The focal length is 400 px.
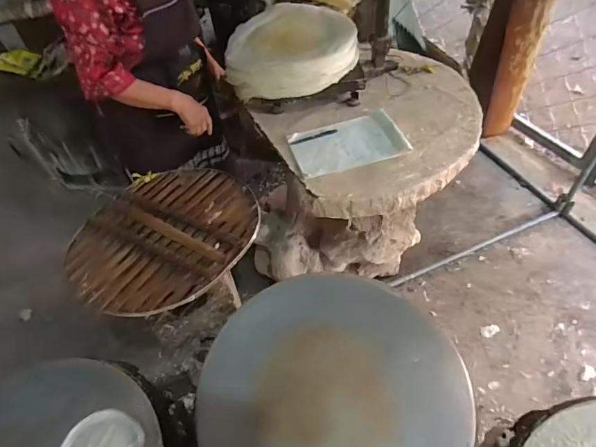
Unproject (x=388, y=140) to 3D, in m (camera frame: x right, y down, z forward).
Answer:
(0.242, -0.222, 1.080)

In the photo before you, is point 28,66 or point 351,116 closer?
point 351,116

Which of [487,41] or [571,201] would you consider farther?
[487,41]

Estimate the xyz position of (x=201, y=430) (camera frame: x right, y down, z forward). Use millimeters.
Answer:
(-135, 289, 564)

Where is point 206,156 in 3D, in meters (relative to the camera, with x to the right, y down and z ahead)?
(-0.316, -0.232, 1.397)

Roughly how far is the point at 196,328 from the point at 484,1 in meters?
2.476

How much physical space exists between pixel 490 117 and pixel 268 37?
1.472 metres

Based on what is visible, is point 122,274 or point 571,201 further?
point 571,201

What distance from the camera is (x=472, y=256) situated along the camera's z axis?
169.6 cm

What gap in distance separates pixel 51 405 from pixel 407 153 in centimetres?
92.4

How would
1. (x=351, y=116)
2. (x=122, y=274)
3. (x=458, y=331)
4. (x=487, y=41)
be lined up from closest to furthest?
(x=122, y=274) < (x=351, y=116) < (x=458, y=331) < (x=487, y=41)

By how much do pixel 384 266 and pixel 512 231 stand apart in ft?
2.082

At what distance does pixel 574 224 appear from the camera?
5.892ft

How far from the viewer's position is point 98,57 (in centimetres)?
100.3

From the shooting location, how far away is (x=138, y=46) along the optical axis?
1050 millimetres

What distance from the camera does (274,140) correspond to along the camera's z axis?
1.140 metres

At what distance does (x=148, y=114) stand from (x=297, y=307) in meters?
0.806

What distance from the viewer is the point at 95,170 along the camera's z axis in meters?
2.087

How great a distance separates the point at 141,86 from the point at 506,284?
147.7 centimetres

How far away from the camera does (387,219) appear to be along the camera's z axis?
1299mm

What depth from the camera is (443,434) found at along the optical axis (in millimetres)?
550

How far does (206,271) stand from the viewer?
0.757 meters

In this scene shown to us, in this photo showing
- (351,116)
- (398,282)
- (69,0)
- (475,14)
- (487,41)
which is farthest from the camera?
(475,14)
